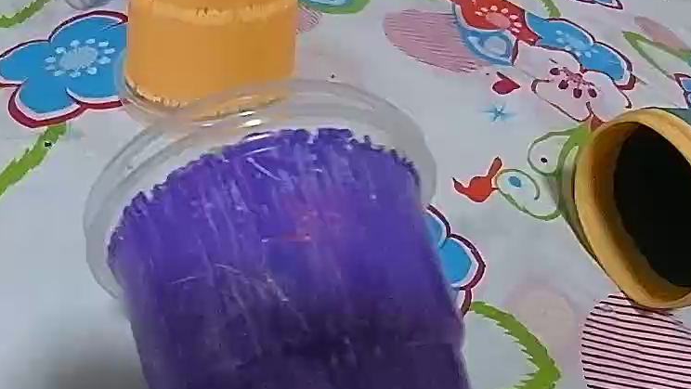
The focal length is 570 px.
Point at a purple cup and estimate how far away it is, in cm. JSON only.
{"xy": [262, 241], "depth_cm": 8.4}
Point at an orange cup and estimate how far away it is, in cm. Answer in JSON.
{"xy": [211, 16], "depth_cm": 17.0}
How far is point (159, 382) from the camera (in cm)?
9.0
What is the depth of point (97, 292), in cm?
15.3
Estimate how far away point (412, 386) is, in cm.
8.1
